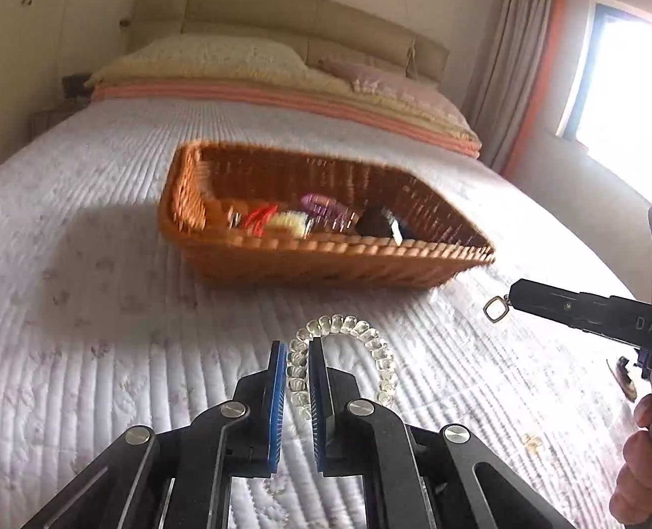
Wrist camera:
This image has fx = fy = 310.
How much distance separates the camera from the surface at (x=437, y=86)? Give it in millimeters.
approx. 1696 millimeters

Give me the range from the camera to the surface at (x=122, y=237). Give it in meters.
approx. 0.227 meters

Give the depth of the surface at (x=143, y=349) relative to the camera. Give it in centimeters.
approx. 15.6 centimeters

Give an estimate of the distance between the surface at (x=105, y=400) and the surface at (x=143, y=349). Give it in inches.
approx. 1.6 inches

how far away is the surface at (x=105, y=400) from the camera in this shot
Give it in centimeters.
approx. 12.2 centimeters

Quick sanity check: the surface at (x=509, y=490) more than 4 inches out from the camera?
no

